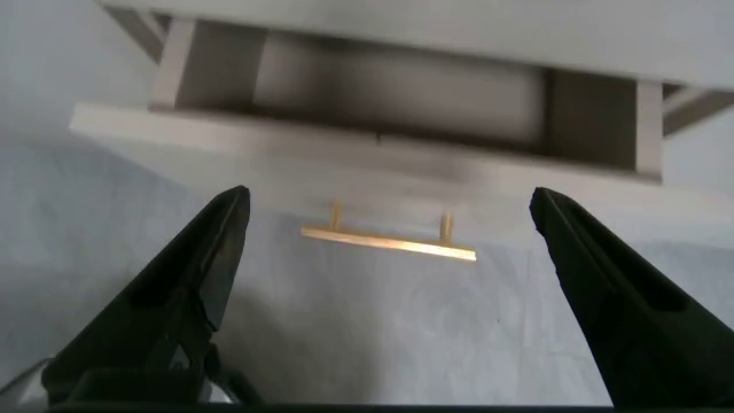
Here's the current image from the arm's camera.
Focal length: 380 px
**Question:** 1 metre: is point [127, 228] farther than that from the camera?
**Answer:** no

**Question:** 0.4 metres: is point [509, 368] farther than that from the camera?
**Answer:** yes

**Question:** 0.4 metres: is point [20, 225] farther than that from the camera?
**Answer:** yes

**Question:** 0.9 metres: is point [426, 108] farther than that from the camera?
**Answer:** no

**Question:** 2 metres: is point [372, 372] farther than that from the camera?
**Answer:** no

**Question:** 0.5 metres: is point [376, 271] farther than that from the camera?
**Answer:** yes

